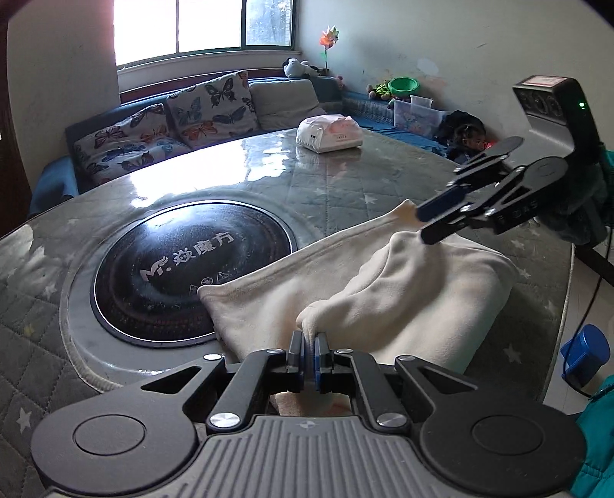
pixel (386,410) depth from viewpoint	66 millimetres.
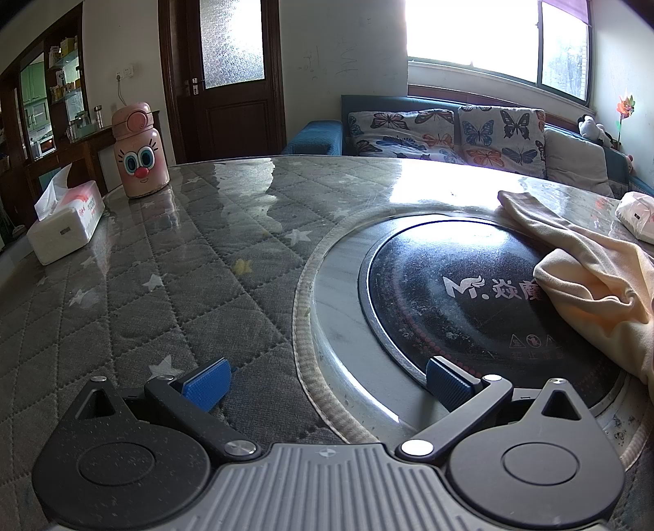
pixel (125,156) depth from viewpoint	357 millimetres.
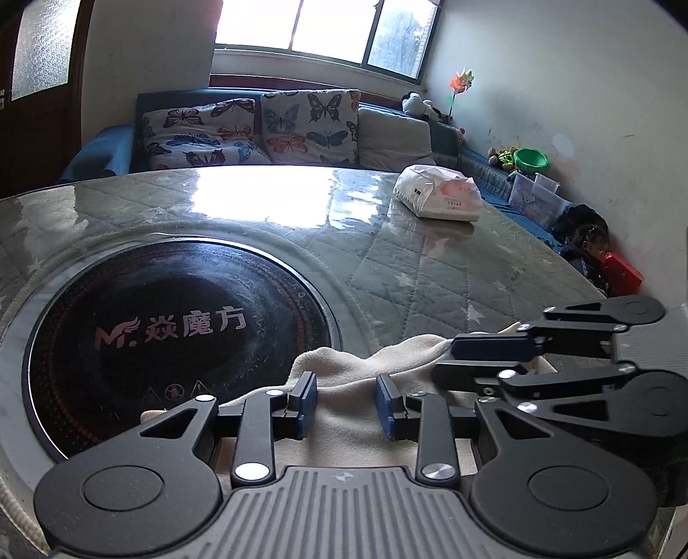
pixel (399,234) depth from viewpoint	380 millimetres.
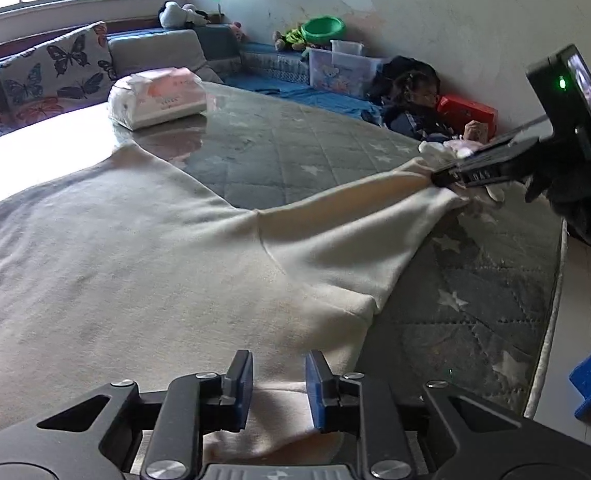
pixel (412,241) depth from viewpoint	282 millimetres.
